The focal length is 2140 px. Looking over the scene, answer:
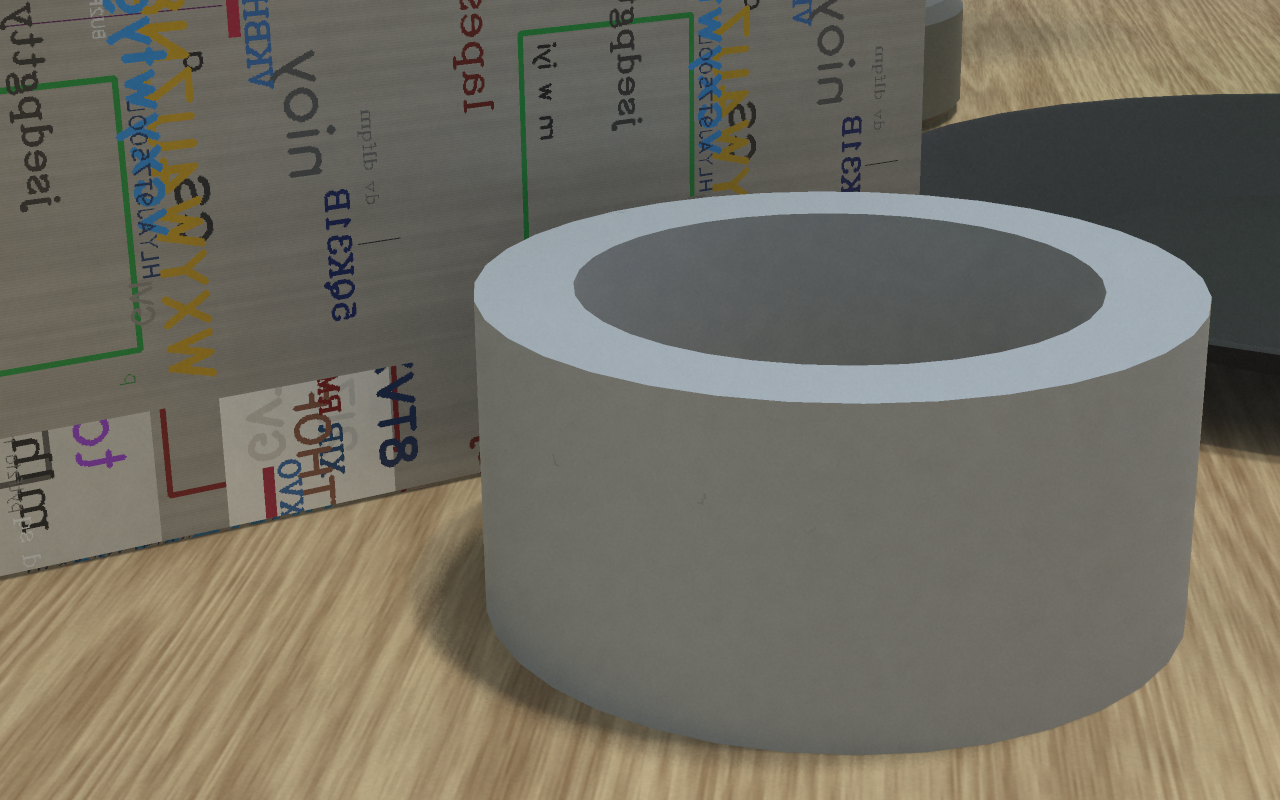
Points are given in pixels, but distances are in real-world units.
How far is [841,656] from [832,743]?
0.041ft

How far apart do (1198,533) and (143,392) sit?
0.168m

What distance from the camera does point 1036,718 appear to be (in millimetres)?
279

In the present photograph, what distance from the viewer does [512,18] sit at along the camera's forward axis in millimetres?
345

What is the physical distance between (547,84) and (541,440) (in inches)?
3.56

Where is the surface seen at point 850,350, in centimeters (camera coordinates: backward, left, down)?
(-35.0, -3.5, -0.8)

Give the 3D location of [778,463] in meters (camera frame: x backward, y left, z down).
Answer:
(-0.262, -0.017, 0.008)

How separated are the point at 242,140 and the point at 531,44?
51 millimetres

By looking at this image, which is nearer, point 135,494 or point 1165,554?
point 1165,554

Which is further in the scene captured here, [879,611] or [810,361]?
[810,361]

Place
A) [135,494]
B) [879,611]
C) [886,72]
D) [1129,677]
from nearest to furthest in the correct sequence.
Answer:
[879,611] → [1129,677] → [135,494] → [886,72]

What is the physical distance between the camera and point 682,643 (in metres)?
0.275

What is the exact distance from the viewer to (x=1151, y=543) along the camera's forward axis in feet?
0.931

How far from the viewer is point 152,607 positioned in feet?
1.048

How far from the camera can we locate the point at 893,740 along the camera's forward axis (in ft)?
0.899

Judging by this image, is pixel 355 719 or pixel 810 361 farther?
pixel 810 361

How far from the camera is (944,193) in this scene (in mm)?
493

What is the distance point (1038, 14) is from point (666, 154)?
469 millimetres

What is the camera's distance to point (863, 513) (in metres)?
0.263

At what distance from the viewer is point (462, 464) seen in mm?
364

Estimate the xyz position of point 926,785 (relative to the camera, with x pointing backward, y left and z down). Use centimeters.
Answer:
(-26.7, -3.6, 4.8)

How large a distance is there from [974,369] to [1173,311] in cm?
3.8

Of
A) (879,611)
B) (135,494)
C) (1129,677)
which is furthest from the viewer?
(135,494)
